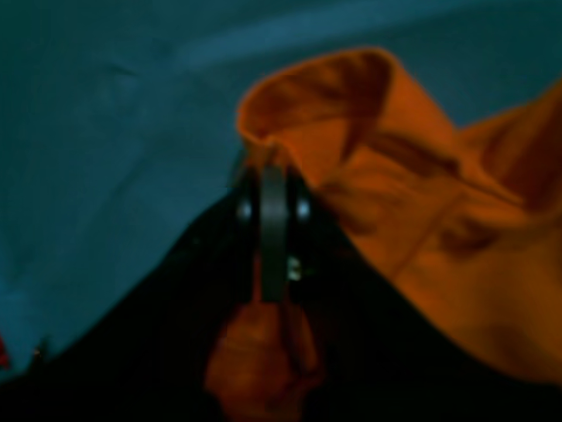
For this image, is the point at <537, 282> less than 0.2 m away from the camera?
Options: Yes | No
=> Yes
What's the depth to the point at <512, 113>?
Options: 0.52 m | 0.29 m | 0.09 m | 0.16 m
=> 0.09 m
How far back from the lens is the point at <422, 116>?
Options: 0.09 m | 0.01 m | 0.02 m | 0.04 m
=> 0.09 m
